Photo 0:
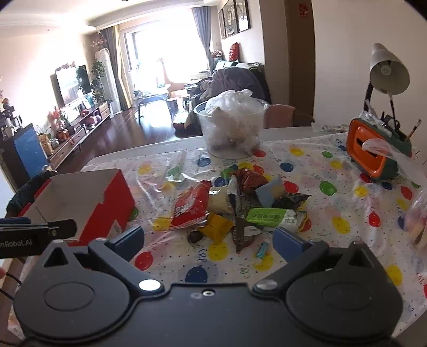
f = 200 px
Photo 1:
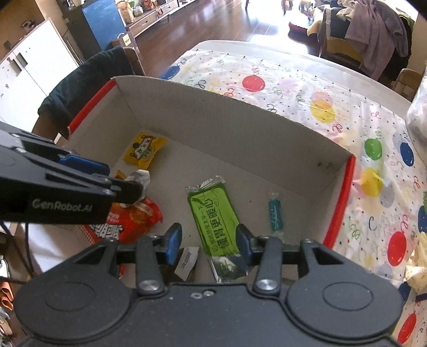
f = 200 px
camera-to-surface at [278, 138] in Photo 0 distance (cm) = 68
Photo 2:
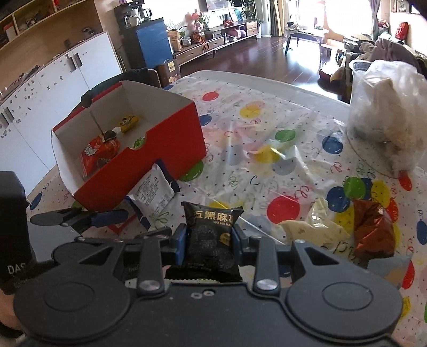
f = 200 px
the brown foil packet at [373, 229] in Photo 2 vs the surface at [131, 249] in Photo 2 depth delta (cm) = 8
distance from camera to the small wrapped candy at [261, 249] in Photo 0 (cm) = 33
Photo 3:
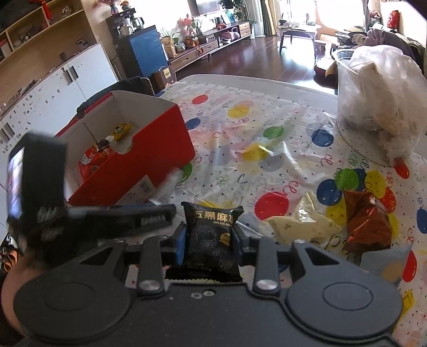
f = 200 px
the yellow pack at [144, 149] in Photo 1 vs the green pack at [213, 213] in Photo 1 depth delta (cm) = 4
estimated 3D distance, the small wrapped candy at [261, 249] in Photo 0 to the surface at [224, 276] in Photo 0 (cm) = 8
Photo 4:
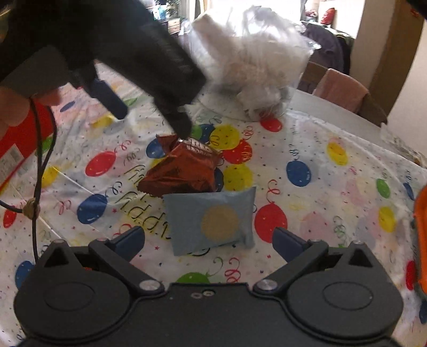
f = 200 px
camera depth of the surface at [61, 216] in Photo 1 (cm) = 7
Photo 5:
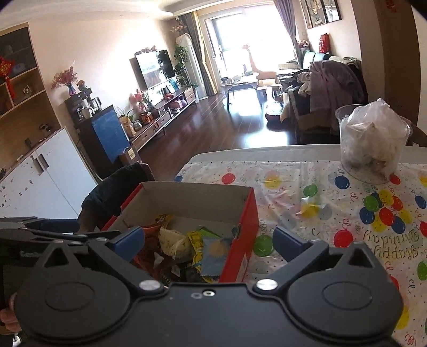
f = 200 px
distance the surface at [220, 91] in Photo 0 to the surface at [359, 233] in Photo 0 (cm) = 184
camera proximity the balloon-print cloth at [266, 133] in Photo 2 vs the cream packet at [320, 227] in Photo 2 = cream packet
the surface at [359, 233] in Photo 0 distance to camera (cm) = 31
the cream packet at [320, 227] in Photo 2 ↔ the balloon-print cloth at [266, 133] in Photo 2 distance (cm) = 22
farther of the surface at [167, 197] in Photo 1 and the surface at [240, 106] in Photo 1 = surface at [167, 197] in Photo 1
